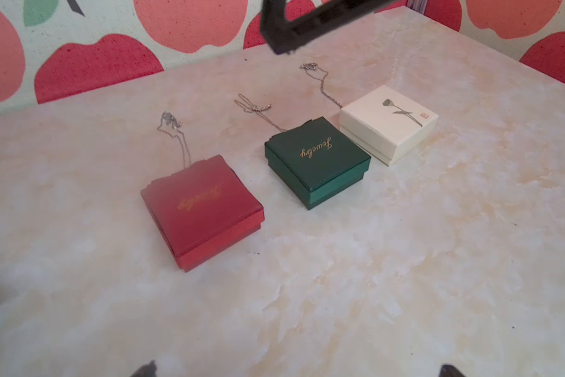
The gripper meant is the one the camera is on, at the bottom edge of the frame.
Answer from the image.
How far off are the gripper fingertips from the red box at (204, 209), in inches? 8.4 in
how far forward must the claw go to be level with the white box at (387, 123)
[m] 0.313 m
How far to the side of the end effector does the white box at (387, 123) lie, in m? right 0.106 m
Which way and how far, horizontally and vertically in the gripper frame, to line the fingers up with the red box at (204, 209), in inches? left 3.4 in, down 1.9 in
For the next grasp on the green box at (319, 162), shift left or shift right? right
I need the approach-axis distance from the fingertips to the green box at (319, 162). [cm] 24.7 cm
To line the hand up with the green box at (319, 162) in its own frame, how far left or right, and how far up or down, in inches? right 0.8 in, down 1.1 in
